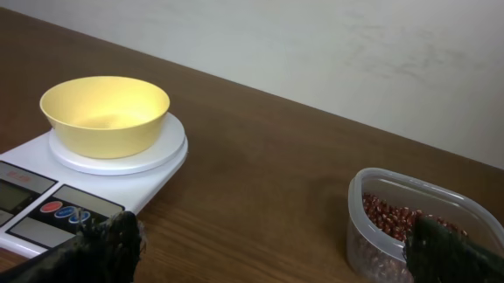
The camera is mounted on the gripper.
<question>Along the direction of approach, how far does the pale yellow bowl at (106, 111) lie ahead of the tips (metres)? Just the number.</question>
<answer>0.253</answer>
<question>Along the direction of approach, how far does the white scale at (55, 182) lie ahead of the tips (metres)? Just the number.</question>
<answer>0.151</answer>
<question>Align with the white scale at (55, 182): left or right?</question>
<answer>left</answer>
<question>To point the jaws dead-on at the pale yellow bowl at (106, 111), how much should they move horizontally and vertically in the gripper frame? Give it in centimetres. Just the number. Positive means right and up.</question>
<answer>[-21.4, -5.8]</answer>
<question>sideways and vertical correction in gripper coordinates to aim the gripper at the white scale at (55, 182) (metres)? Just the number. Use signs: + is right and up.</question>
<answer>[-0.215, -0.092]</answer>
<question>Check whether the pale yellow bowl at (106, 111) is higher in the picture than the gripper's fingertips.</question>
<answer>yes</answer>
